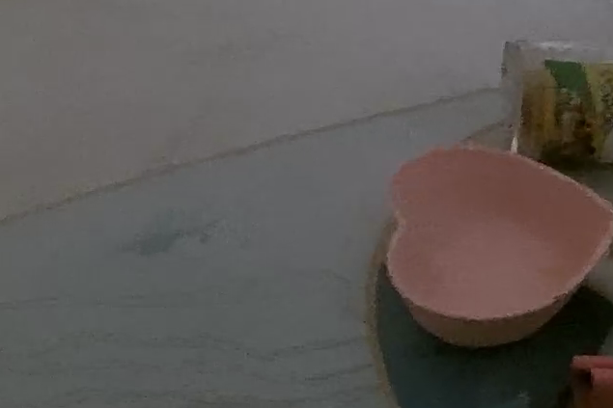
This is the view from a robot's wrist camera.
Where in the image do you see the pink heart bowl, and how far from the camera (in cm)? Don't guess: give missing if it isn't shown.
(x=495, y=254), 19.7 cm

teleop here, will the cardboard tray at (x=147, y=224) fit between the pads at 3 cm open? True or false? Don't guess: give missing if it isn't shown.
missing

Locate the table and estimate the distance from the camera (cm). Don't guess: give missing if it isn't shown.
(x=41, y=278), 20.7 cm

